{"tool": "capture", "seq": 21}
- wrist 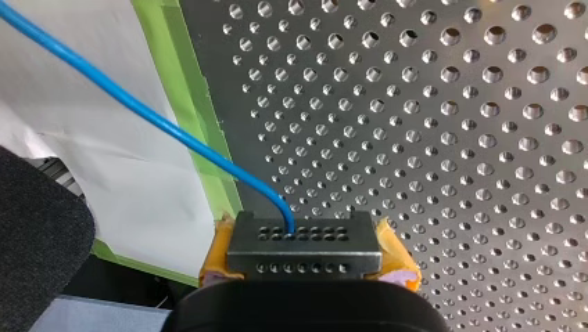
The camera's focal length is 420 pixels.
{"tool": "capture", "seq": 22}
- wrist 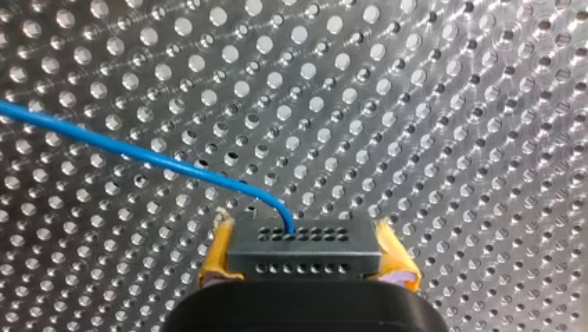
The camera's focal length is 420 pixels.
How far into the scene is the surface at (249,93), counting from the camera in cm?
24.4 cm

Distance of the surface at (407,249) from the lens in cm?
29.1 cm

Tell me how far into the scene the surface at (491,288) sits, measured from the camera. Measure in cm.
30.6 cm

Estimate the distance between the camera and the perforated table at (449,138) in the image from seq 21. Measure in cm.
24.3 cm

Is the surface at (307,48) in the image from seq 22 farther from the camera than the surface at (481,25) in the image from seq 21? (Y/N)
Y

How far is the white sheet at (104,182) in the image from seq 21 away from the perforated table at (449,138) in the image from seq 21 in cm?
39.6 cm

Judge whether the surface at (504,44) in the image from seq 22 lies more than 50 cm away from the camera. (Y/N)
N

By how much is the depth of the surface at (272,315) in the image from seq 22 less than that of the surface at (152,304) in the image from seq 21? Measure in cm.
91.0 cm

